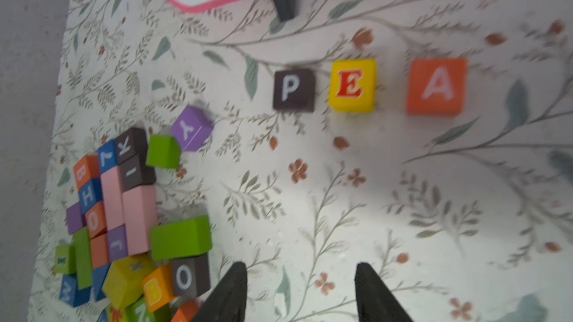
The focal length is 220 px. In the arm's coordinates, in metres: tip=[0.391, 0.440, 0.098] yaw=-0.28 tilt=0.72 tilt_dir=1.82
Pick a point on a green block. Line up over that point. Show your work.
Green block: at (181, 239)
Where the gripper would land: (343, 240)
Offset right in the picture ~ -0.140 m
Offset up in the picture ~ -0.008 m
Picture right, in the arm's axes = (cos(yaw), sin(yaw)) = (cos(-0.28), sin(-0.28)) = (0.961, -0.276)
Picture up, in the arm's axes = (-sin(yaw), cos(yaw)) = (0.276, 0.961)
Move = offset right * picture right + offset up * picture up = -0.140 * (0.961, -0.276) + (-0.008) * (0.276, 0.961) = (-0.137, 0.031) m
Goal = tip + move = (0.391, 0.440) + (-0.137, 0.031) = (0.254, 0.471) m
Distance to move = sqrt((-0.137)**2 + 0.031**2) = 0.140 m
Lined up to begin with (within 0.02 m)? 0.140 >= 0.02, so no
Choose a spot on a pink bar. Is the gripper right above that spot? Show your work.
Pink bar: at (110, 177)
Where the gripper would land: (343, 240)
Offset right in the picture ~ -0.250 m
Offset up in the picture ~ 0.045 m
Picture right, in the arm's axes = (cos(yaw), sin(yaw)) = (cos(-0.28), sin(-0.28)) = (0.961, -0.276)
Picture up, in the arm's axes = (-sin(yaw), cos(yaw)) = (0.276, 0.961)
Move = offset right * picture right + offset up * picture up = -0.250 * (0.961, -0.276) + 0.045 * (0.276, 0.961) = (-0.228, 0.112) m
Goal = tip + move = (0.391, 0.440) + (-0.228, 0.112) = (0.163, 0.552) m
Distance to move = sqrt((-0.228)**2 + 0.112**2) = 0.254 m
Lined up (within 0.02 m)? 0.254 >= 0.02, so no
